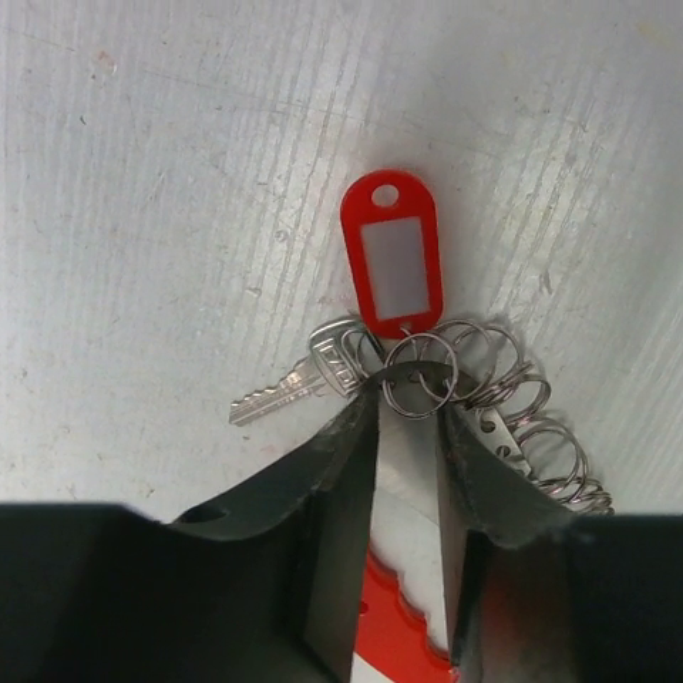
If you cropped rows off the top of the photo one at a time, which of the red tag seen at x=387, y=207 or the small silver key seen at x=333, y=366 would disappear first?
the red tag
With y pointing up, when moving the mouse from the small silver key seen at x=333, y=366 to the red tag seen at x=387, y=207, is the vertical offset negative or positive?
positive
